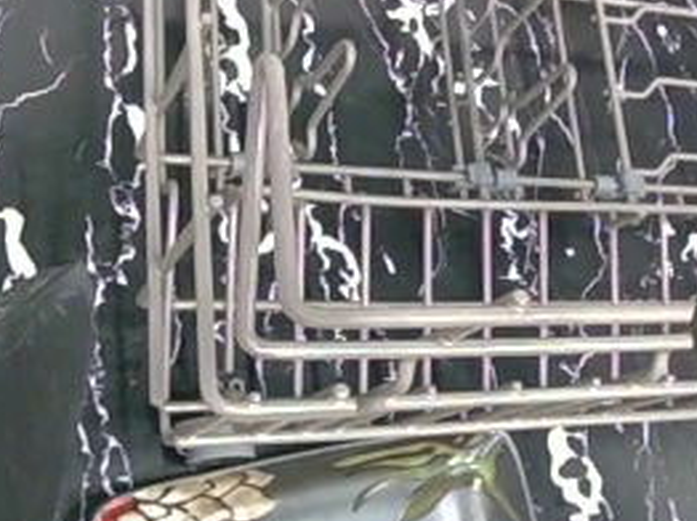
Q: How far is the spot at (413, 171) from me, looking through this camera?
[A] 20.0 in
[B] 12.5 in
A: A
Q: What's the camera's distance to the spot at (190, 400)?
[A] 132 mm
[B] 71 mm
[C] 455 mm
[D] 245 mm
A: C
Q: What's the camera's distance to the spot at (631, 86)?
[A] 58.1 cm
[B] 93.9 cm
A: A
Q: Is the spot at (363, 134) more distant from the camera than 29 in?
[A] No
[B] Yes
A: A
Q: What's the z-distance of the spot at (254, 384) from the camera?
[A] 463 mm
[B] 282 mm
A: A
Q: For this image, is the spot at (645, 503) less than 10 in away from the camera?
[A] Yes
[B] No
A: B
